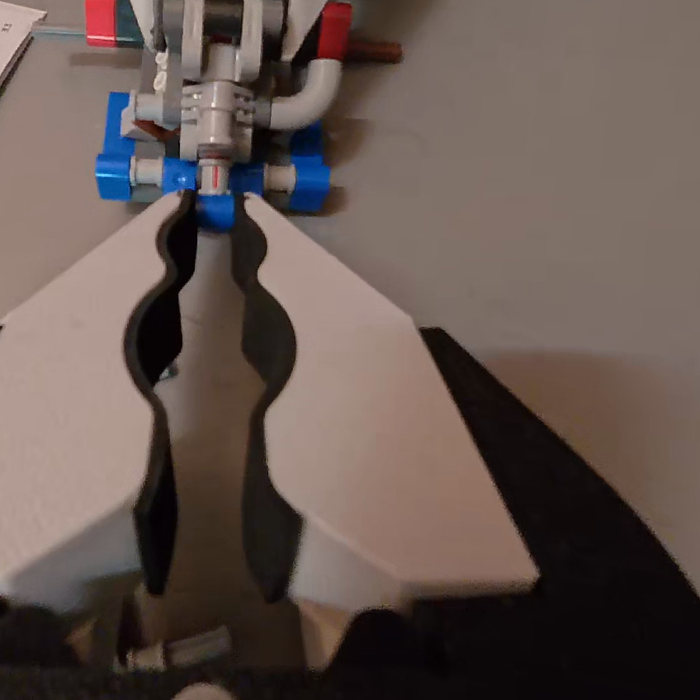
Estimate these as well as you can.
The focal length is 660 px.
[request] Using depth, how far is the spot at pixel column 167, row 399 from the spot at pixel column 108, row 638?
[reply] 52 mm.
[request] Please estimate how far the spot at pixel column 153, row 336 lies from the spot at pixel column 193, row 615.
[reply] 76 mm.
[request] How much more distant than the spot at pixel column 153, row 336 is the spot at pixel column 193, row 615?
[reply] 48 mm.
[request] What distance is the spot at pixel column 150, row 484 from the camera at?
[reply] 72 mm.
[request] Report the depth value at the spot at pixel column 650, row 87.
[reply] 195 mm.
